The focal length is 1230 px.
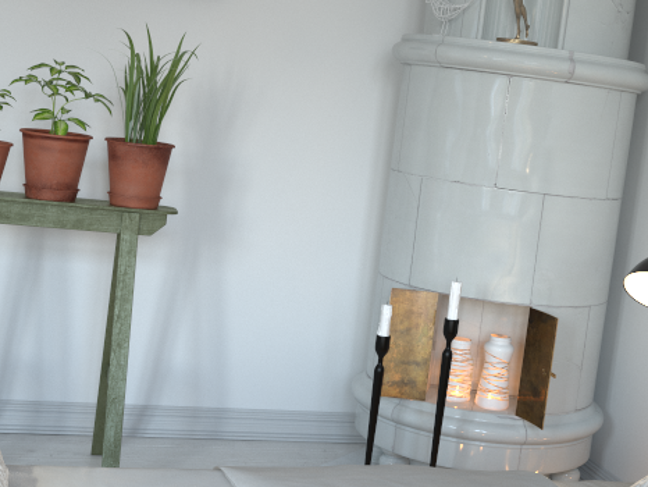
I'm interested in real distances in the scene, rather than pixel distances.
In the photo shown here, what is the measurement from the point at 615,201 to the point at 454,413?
0.78m

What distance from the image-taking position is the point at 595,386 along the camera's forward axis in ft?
12.9

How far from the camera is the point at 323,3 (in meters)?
3.94

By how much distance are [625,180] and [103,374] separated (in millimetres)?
1701

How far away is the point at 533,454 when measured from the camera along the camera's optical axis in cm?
347

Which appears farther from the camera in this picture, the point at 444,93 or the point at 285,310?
the point at 285,310

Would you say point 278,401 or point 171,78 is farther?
point 278,401

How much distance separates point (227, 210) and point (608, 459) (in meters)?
1.44

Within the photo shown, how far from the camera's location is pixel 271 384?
13.4ft

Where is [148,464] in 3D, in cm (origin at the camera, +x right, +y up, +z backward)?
(-51, -65, -371)

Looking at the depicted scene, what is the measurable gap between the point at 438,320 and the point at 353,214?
1.87 feet

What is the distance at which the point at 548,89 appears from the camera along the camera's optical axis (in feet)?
10.9

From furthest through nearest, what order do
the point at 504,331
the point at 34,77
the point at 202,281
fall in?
the point at 202,281, the point at 504,331, the point at 34,77

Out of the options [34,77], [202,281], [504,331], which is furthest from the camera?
[202,281]

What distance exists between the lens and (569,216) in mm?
3404

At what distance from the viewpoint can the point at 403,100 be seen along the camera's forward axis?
11.8ft

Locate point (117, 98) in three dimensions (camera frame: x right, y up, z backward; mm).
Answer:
(-627, 445, -3848)

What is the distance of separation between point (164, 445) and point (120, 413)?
0.56m

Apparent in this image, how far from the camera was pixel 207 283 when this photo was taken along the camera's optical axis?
4001mm

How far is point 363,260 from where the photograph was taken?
13.5 feet

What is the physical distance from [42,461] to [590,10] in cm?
202

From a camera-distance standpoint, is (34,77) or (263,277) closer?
(34,77)

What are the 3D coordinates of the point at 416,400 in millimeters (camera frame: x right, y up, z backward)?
(264, -445, -3505)
